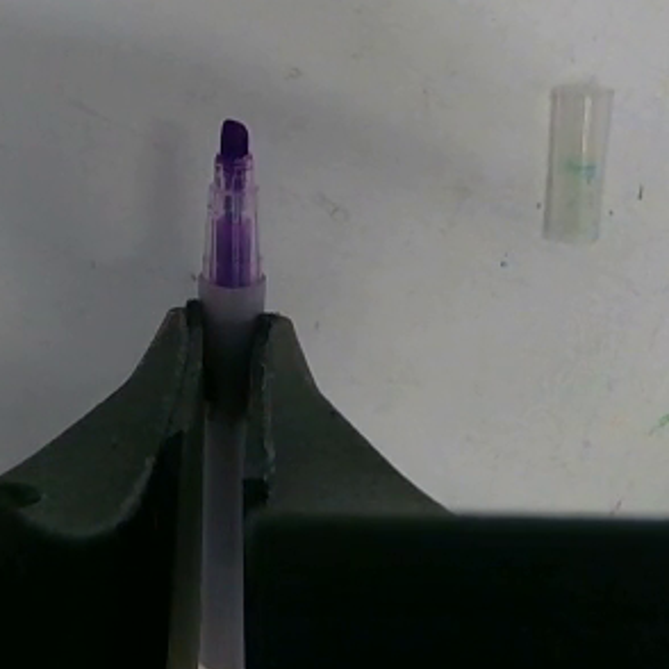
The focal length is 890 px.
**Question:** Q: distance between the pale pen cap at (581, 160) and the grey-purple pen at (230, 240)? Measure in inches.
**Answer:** 4.9in

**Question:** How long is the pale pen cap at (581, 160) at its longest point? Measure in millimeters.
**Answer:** 41mm

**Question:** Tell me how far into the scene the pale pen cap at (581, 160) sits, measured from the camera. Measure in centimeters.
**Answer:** 22.8cm

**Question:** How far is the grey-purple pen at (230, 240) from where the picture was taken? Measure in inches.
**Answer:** 5.5in

